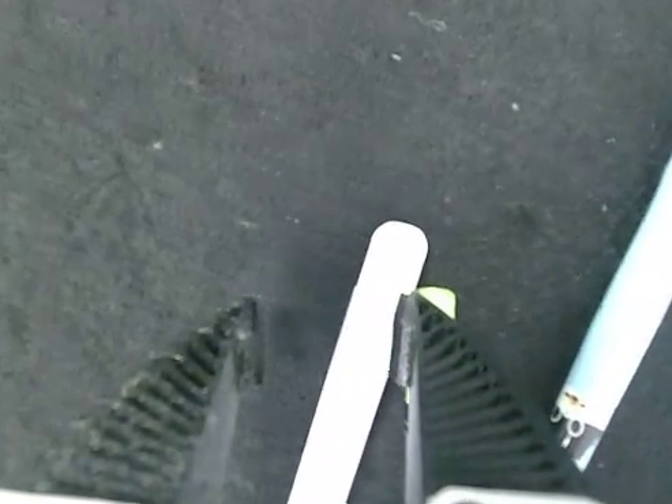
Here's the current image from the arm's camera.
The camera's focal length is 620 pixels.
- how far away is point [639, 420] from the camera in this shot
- Close to 5.8 inches.
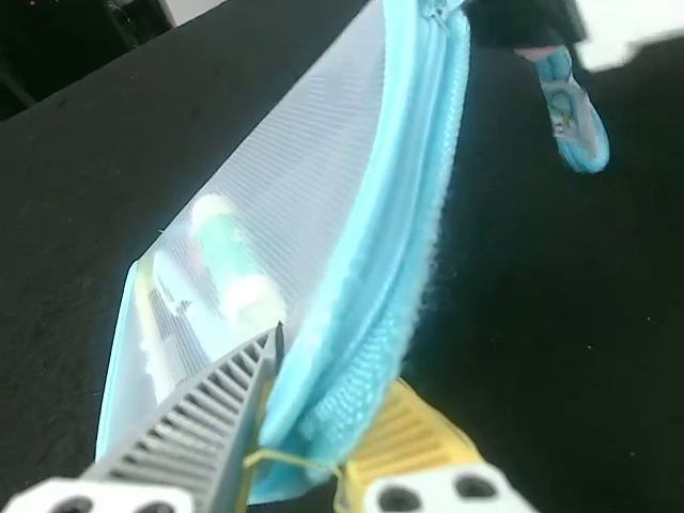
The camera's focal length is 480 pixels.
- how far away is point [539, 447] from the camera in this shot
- Close to 7.9 inches.
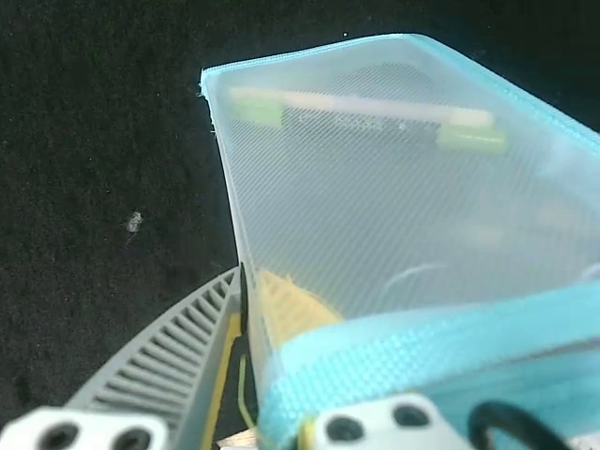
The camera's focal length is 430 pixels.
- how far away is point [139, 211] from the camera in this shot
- Close to 9.8 inches.
